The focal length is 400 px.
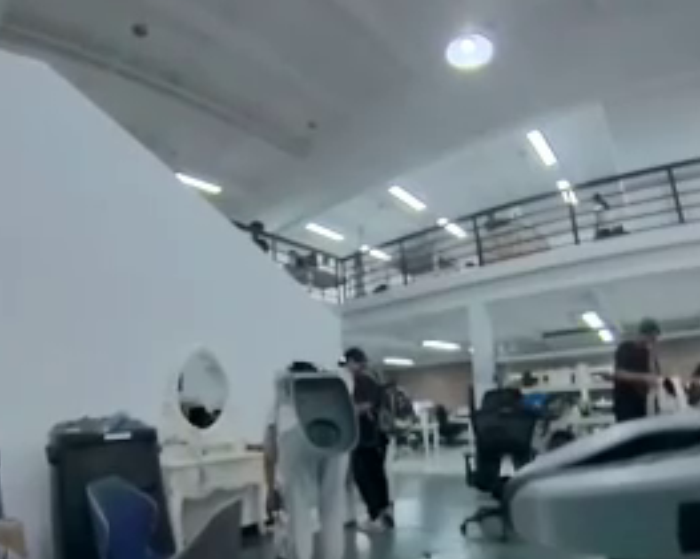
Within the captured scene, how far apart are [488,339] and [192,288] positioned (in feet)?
12.648

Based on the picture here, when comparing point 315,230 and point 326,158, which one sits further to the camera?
point 315,230

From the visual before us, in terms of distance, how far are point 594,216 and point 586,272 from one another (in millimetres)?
881

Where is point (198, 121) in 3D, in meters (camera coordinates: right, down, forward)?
(-2.551, -2.784, 6.794)

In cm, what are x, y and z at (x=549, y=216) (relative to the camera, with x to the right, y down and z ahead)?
(274.1, -96.3, 537.3)

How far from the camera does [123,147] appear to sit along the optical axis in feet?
10.030

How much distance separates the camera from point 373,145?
24.824 ft

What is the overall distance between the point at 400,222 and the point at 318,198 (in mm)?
2182

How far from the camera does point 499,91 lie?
620.1cm

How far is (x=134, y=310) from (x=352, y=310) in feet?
14.350

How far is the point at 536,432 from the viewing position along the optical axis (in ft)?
9.223

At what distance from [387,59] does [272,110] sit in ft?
6.830

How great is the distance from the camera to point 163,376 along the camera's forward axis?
9.221 ft

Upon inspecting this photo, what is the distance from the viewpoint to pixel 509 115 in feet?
21.081

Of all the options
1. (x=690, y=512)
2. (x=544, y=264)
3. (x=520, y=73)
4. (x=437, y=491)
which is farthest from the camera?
(x=520, y=73)

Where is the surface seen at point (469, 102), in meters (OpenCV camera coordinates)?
(1.924, -2.991, 6.570)

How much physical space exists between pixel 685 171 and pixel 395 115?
459.6 cm

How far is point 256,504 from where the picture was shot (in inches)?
115.11

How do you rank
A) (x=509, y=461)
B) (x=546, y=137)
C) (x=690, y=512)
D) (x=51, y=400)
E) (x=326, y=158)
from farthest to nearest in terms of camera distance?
(x=326, y=158) → (x=546, y=137) → (x=509, y=461) → (x=51, y=400) → (x=690, y=512)

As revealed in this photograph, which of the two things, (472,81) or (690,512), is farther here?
(472,81)

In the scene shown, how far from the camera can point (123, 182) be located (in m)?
2.985

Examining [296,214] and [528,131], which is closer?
[528,131]

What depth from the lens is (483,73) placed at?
19.609ft
